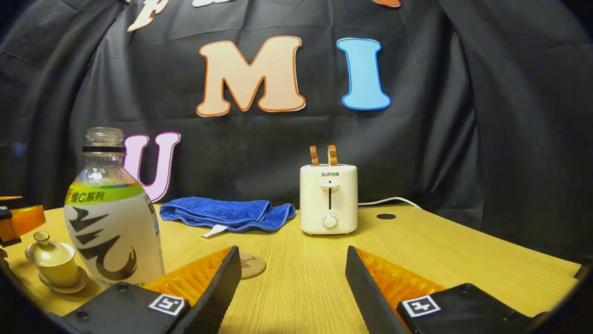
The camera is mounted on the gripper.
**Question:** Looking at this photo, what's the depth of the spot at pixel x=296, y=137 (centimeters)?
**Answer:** Roughly 72.5 cm.

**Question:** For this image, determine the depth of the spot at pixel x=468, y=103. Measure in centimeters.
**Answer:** Roughly 59.4 cm.

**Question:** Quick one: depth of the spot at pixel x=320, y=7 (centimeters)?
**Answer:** Roughly 66.1 cm.

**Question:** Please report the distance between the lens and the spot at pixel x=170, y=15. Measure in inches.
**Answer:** Roughly 25.0 in.

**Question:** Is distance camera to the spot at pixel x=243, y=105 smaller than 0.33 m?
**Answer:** Nope.

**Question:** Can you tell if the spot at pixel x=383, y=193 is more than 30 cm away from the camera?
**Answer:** Yep.

